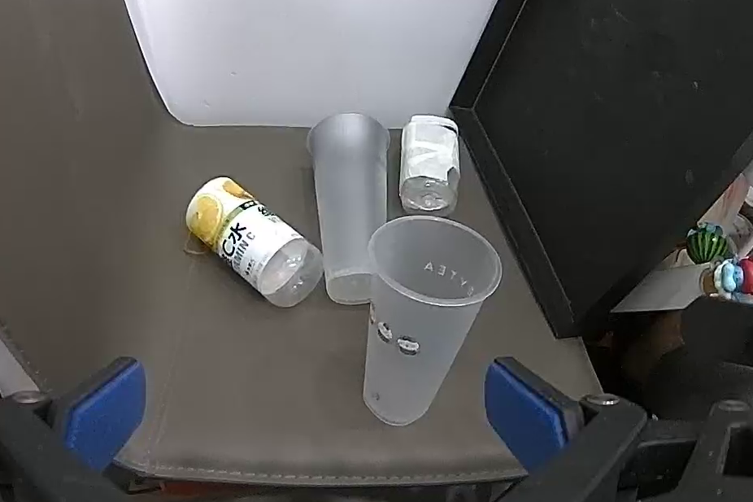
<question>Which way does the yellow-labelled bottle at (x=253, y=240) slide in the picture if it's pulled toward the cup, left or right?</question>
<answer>right</answer>
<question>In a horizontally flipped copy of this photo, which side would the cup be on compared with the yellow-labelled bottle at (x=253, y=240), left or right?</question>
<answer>left</answer>
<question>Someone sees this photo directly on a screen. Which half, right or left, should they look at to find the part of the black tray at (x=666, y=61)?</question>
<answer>right</answer>
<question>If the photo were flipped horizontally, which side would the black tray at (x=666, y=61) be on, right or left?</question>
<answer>left</answer>
